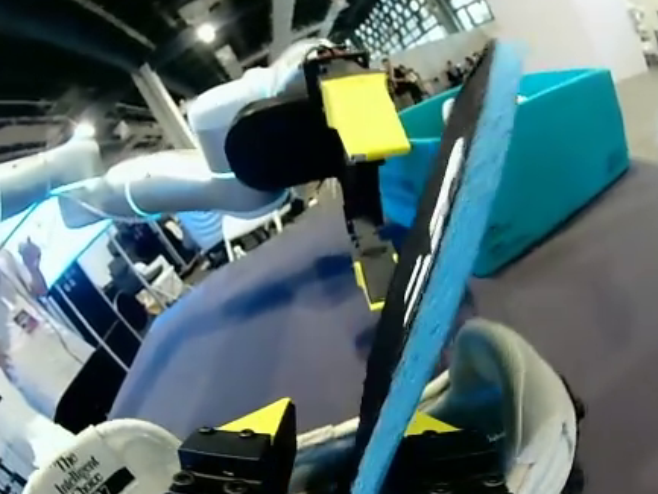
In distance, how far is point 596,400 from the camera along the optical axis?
126 millimetres

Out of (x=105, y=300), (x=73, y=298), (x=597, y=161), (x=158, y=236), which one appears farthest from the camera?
(x=158, y=236)

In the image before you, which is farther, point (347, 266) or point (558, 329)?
point (347, 266)

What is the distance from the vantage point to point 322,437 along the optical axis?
11.2 cm

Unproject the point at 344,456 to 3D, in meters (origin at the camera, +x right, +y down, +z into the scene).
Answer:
(0.006, 0.084, 0.109)

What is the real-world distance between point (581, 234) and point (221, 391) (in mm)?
444

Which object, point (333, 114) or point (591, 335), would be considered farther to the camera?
point (591, 335)

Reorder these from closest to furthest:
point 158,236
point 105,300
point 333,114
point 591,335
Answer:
1. point 333,114
2. point 591,335
3. point 105,300
4. point 158,236

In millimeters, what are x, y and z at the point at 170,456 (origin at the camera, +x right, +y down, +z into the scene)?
(-59, 74, 87)

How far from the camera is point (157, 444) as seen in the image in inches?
3.37

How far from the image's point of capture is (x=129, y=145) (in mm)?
6035

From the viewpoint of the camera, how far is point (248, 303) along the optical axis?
1.759 feet

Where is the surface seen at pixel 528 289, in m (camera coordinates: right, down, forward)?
(0.172, 0.033, 0.237)

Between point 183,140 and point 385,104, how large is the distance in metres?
6.98

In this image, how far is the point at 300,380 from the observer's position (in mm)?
295

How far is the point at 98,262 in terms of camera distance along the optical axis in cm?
315.7

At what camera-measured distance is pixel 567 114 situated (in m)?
0.24

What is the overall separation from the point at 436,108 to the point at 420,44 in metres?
7.09

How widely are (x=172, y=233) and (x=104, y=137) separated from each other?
368.9 centimetres

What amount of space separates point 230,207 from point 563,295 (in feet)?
1.26

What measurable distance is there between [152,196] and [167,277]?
365.0 cm

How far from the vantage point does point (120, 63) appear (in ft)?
15.33

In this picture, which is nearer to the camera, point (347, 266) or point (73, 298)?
point (347, 266)
